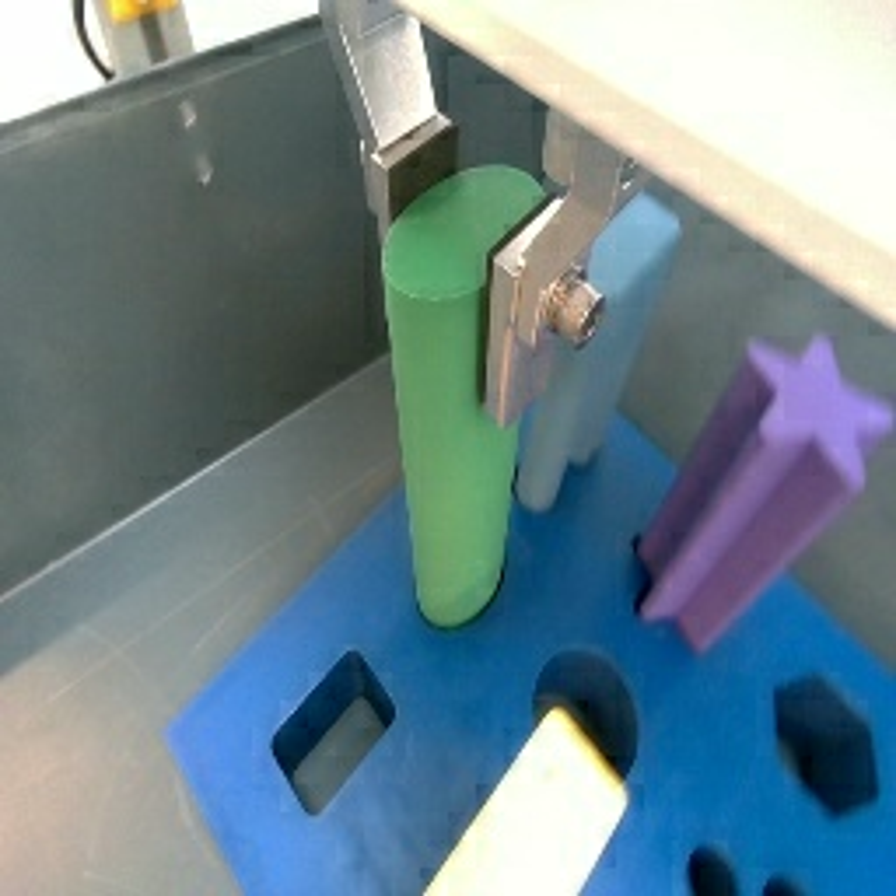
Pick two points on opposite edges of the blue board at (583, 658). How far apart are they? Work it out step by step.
Real span ≈ 27.1 cm
Edges: (236, 658), (869, 658)
Apparent span = 869 - 236 = 633 px
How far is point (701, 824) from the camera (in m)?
0.204
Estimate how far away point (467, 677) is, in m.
0.224
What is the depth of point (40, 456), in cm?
26.8
